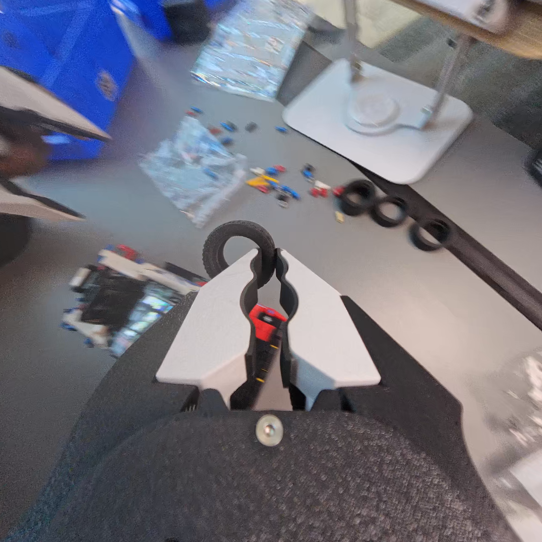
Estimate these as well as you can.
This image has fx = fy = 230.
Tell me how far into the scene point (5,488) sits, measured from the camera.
About 25.3 centimetres.
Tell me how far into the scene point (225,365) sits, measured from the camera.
About 6.7 centimetres.
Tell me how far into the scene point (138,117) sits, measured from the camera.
About 40.8 centimetres.
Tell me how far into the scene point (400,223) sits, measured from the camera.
About 27.3 centimetres.
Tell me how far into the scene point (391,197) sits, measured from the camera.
About 27.9 centimetres.
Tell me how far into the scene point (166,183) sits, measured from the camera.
About 35.3 centimetres.
